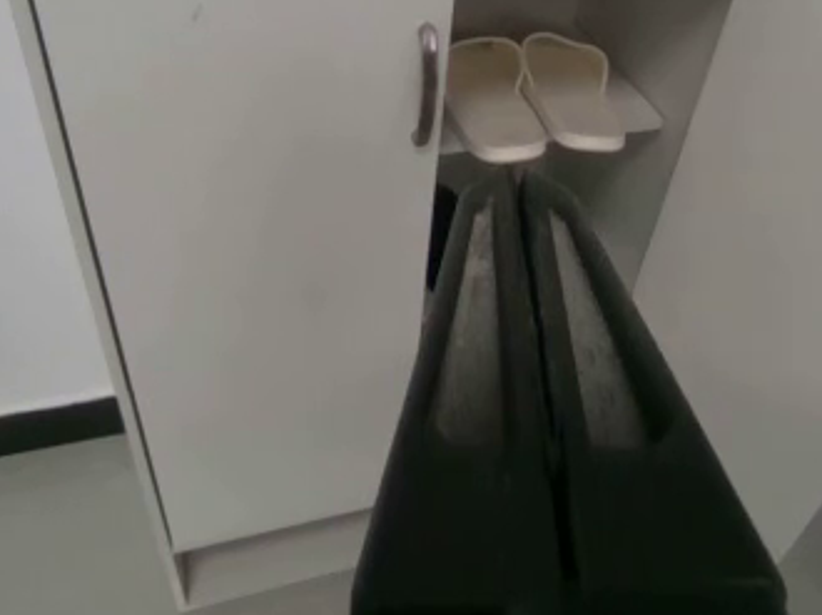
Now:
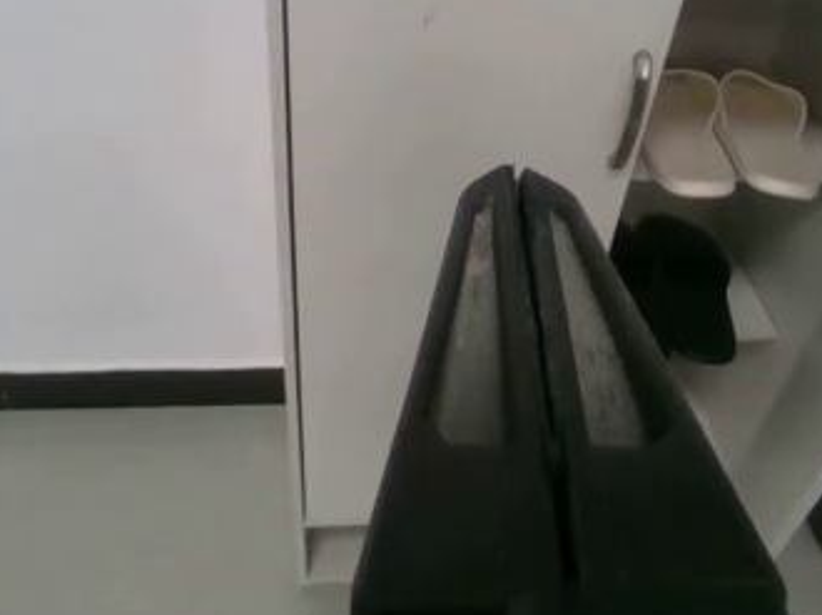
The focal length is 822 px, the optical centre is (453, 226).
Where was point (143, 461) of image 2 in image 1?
out of view
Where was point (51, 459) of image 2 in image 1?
out of view
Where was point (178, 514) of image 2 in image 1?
[24, 569]
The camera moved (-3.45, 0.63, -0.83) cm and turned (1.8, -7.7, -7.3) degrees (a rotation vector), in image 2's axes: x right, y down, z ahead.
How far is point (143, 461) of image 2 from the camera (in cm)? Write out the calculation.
Match in image 1: out of view, so can't triangulate
Estimated depth ≈ 47.8 cm
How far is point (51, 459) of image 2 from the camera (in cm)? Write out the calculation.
Match in image 1: out of view, so can't triangulate
Estimated depth ≈ 47.3 cm
